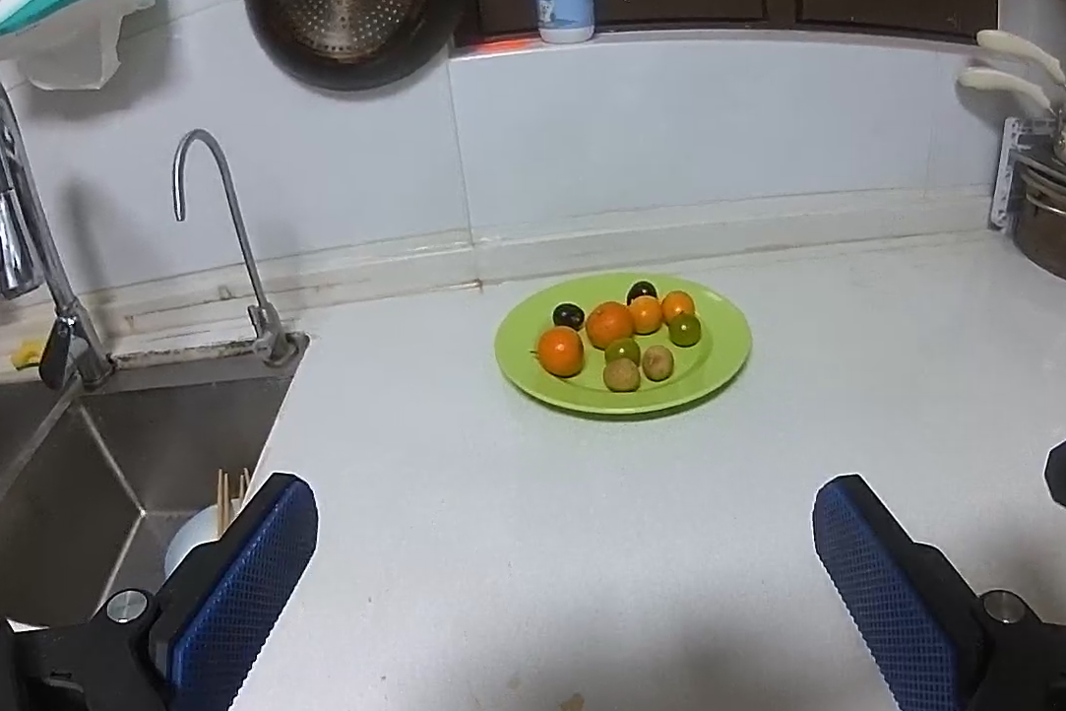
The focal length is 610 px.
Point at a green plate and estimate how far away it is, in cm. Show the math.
Position in the image: (706, 365)
Endpoints: (495, 344), (750, 344)
Size in pixels = 750 - 495 = 255 px
True size ≈ 21.6 cm
Distance from the camera = focal length * true size / size in pixels = 610 * 21.6 / 255 = 51.7 cm
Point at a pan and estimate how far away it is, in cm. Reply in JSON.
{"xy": [350, 18], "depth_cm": 48.6}
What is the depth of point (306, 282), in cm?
63.8
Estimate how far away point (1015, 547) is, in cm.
28.3
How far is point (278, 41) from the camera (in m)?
0.494
